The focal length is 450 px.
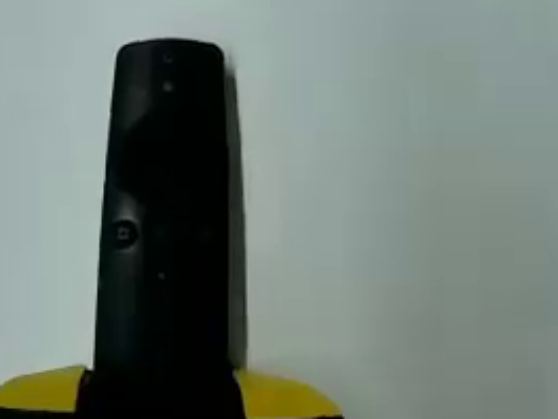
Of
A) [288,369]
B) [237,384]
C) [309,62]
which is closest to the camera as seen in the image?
[237,384]

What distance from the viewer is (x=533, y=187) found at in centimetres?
14.5

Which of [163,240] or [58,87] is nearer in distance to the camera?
[163,240]

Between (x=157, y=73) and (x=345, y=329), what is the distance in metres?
0.099

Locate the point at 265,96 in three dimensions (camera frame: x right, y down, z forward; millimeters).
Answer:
(-4, -39, 154)

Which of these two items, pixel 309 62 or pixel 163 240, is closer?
pixel 163 240

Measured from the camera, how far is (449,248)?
0.142 m

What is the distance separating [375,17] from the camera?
15.9cm

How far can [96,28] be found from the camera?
0.533 ft

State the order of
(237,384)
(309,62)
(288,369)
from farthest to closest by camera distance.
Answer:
(309,62), (288,369), (237,384)

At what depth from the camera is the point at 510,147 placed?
14.8cm

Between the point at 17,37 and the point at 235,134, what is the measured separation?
0.113m

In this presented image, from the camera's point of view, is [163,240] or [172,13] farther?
[172,13]

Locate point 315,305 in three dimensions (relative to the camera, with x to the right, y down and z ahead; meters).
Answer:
(0.012, 0.030, 0.139)

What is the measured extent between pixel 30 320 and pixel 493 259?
16.2cm

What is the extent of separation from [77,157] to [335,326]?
0.355 ft

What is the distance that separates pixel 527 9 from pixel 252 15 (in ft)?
0.401

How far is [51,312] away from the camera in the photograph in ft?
0.457

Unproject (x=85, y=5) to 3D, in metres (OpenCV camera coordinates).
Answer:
(-0.081, -0.088, 0.165)

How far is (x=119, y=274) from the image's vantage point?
0.116 meters

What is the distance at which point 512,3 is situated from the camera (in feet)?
0.525

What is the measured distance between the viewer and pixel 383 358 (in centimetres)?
13.6

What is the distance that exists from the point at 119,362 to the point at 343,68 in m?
0.121
